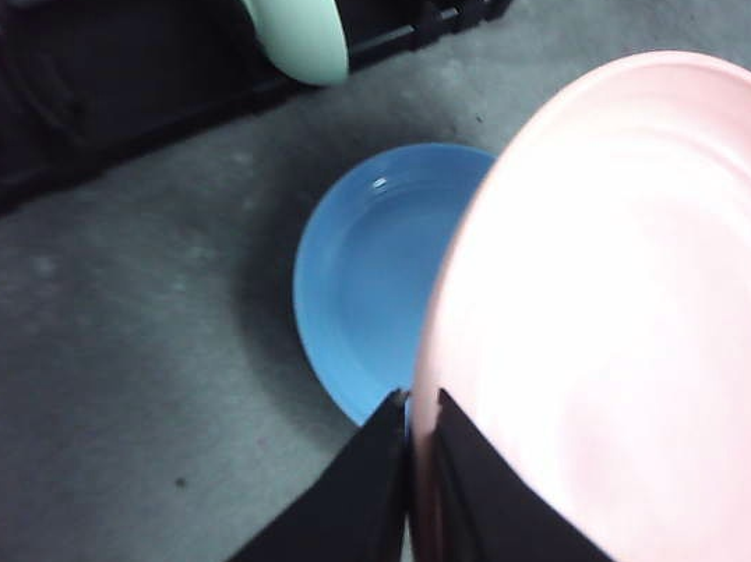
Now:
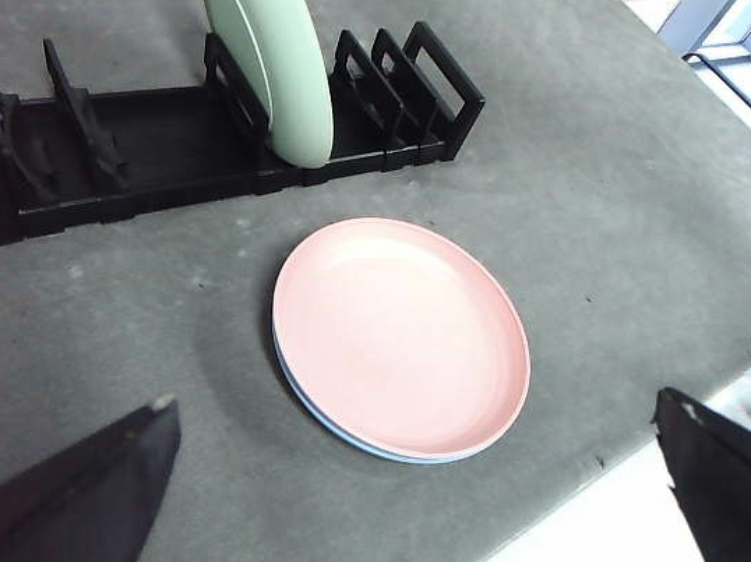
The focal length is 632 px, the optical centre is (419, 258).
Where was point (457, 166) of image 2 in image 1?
[508, 26]
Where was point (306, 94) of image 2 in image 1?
[299, 6]
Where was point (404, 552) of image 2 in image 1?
hidden
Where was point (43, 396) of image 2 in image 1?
[39, 439]
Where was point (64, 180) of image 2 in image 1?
[3, 138]
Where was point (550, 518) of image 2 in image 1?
hidden
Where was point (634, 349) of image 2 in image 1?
hidden
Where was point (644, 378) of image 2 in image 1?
hidden
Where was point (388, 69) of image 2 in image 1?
out of view
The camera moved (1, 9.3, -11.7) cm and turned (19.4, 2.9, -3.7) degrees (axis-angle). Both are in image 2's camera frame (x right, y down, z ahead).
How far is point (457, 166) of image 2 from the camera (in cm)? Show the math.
Match in image 1: (508, 26)
Lens distortion: small
With the camera's turn undone = (508, 26) rotated by (-19.4, -2.9, 3.7) degrees = (478, 255)
Parallax in y = 255 − 166 = 89 px
Pixels from centre = 255 − 258 = -3 px
Depth = (focal length × move down − pixels from centre × move ahead) / parallax = (632 × 9.3 − (-3) × (-11.7)) / 89 = (5877.6 − 35.1) / 89 = 5842.5 / 89 = 65.6 cm
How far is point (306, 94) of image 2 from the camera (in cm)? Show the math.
Match in image 1: (299, 6)
Lens distortion: small
With the camera's turn undone = (299, 6) rotated by (-19.4, -2.9, 3.7) degrees = (284, 223)
Parallax in y = 223 − 94 = 129 px
Pixels from centre = 223 − 258 = -35 px
Depth = (focal length × move down − pixels from centre × move ahead) / parallax = (632 × 9.3 − (-35) × (-11.7)) / 129 = (5877.6 − 409.5) / 129 = 5468.1 / 129 = 42.4 cm
